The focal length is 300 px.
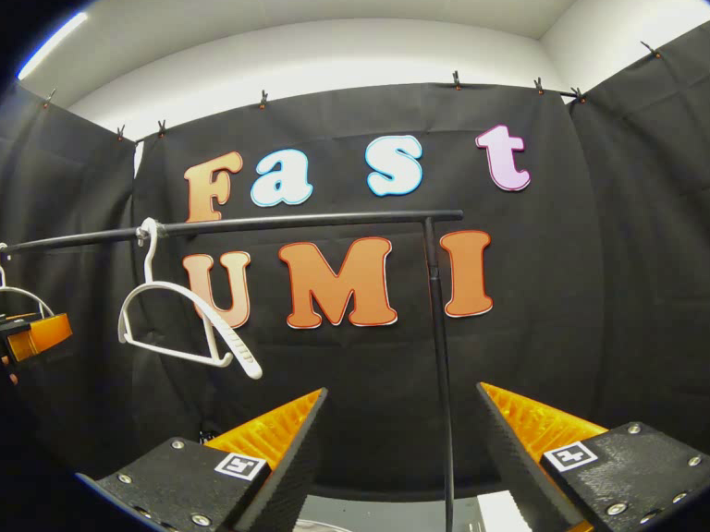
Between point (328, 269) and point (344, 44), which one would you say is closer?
point (328, 269)

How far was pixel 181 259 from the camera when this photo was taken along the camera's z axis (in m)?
1.096

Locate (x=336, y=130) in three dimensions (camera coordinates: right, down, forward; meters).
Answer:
(-0.087, -0.605, 1.052)

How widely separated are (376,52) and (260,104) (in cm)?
86.6

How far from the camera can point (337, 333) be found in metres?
0.997

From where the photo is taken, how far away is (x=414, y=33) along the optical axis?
1.315 meters

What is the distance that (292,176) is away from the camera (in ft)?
3.467

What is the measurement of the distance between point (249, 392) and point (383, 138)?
1.270m

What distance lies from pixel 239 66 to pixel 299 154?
3.754 ft

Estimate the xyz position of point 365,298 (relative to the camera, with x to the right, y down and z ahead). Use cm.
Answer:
(3.4, 12.5, 98.0)

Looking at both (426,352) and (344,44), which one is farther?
(344,44)

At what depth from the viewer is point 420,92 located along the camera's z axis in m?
1.031

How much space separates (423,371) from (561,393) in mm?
618

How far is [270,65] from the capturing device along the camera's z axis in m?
1.359

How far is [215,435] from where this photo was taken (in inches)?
42.92

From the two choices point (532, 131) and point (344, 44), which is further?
point (344, 44)

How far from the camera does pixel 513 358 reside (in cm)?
92.0

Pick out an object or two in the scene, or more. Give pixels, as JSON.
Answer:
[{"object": "white sheet", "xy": [507, 527]}]
